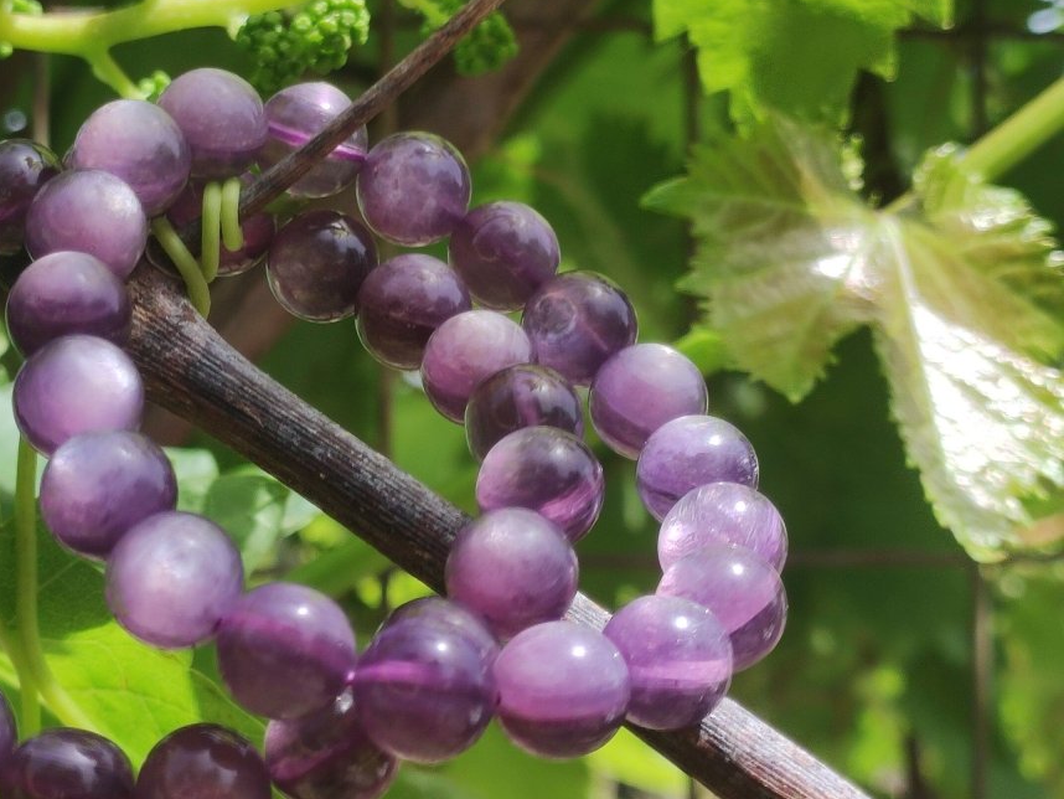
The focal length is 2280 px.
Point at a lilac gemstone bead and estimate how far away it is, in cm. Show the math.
Position in the image: (427, 681)
Opposite edges: (409, 759), (444, 599)
Size in pixels = sqrt((444 - 409)^2 + (759 - 599)^2) = 164 px
Physical size: about 1.0 cm
Distance from the camera = focal length * physical size / size in pixels = 2280 * 1.0 / 164 = 13.9 cm
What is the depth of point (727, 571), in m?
0.16
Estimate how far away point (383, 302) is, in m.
0.19
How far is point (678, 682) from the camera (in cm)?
15.0
